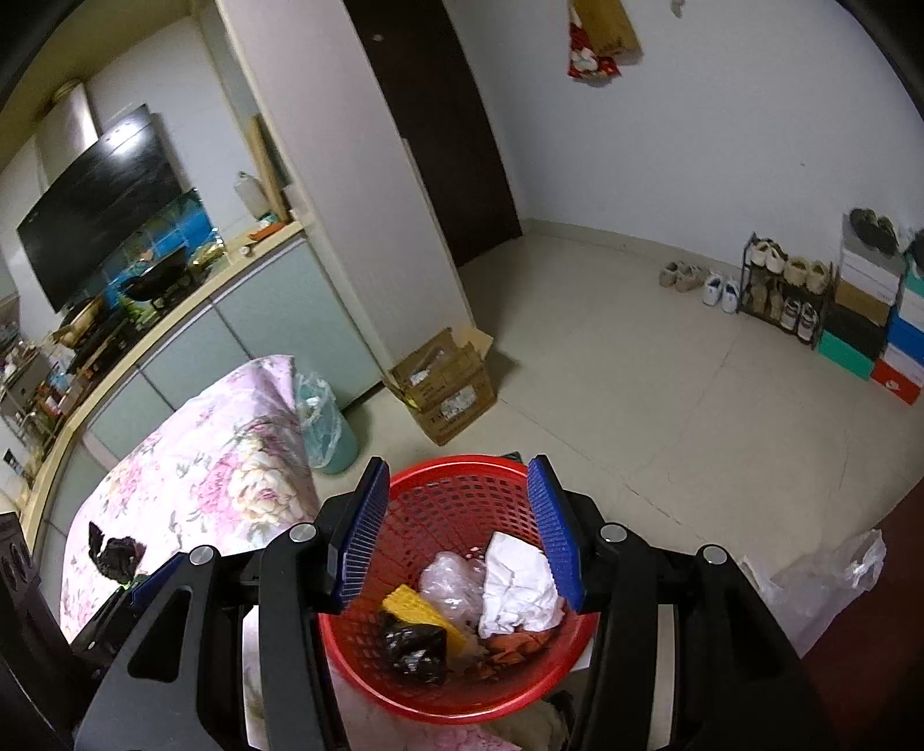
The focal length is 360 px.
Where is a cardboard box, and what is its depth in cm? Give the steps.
Position in the image: (444, 387)
Edge pixels: (411, 412), (489, 349)
Apparent size = sqrt((489 - 411)^2 + (412 - 349)^2) = 100 px
True size: about 30.6 cm
Distance from the camera = focal length * true size / apparent size = 360 * 30.6 / 100 = 110.2 cm
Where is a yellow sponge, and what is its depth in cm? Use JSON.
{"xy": [402, 603], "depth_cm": 24.9}
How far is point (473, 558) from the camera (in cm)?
33.4
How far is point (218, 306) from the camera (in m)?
0.938
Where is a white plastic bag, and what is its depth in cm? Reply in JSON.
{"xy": [450, 582], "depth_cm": 29.0}
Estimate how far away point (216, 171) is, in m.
1.092
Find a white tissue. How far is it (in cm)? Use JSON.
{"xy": [521, 595], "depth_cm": 25.4}
